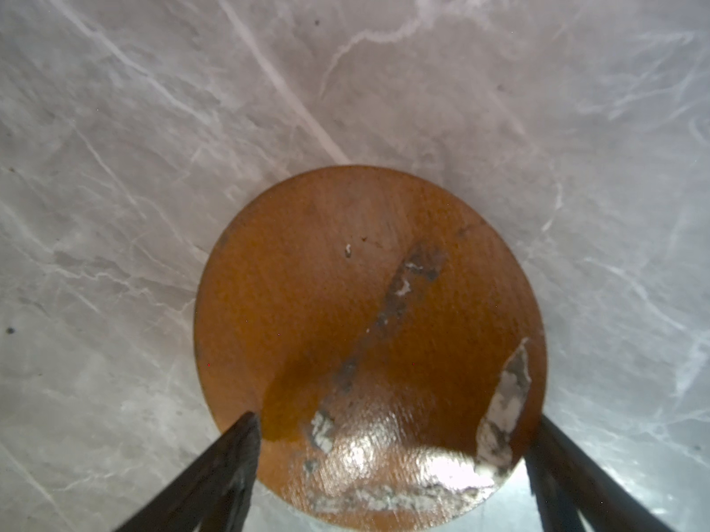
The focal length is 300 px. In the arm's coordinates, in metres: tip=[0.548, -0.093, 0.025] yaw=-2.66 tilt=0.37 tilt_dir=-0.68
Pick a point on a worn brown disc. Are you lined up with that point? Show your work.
Worn brown disc: at (371, 333)
Where the gripper would land: (389, 433)
Error right in the picture ≈ -0.004 m
Error up in the picture ≈ 0.033 m
Picture right, in the arm's axes = (cos(yaw), sin(yaw)) = (cos(-2.66), sin(-2.66)) = (-0.886, -0.463)
Picture up, in the arm's axes = (-sin(yaw), cos(yaw)) = (0.463, -0.886)
Move = error right * picture right + error up * picture up = -0.004 * (-0.886, -0.463) + 0.033 * (0.463, -0.886) = (0.019, -0.027) m
Goal = tip + move = (0.548, -0.093) + (0.019, -0.027) = (0.567, -0.120) m
Length of the move = sqrt(0.019^2 + (-0.027)^2) = 0.033 m
Lined up (within 0.02 m)? 0.033 >= 0.02, so no
